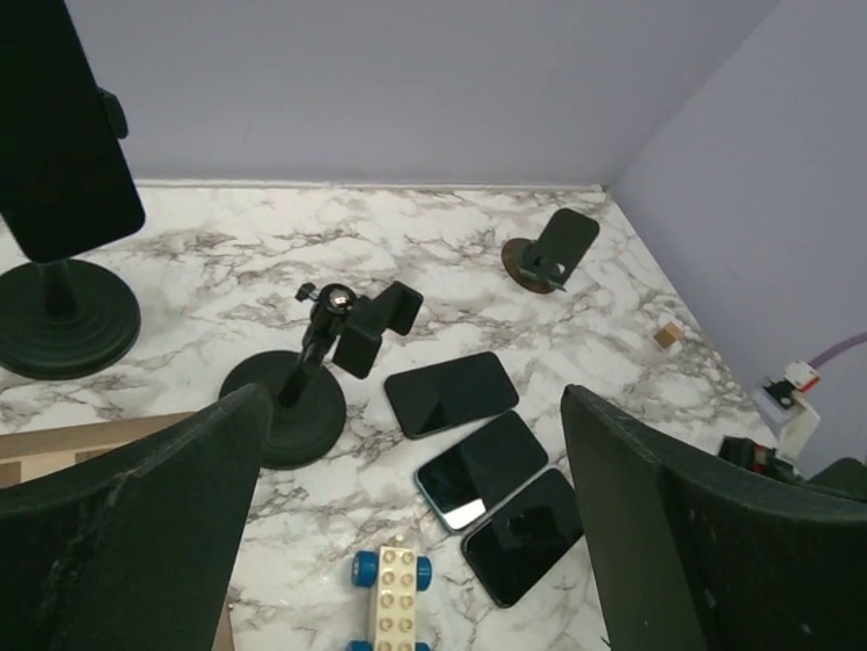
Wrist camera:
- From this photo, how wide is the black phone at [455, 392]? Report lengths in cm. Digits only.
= 7.0
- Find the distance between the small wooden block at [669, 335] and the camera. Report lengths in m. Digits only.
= 0.761
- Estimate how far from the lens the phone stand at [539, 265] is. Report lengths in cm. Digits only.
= 69.0
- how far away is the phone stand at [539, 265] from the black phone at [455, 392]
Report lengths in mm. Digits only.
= 227
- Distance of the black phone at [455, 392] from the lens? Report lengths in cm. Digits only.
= 56.4
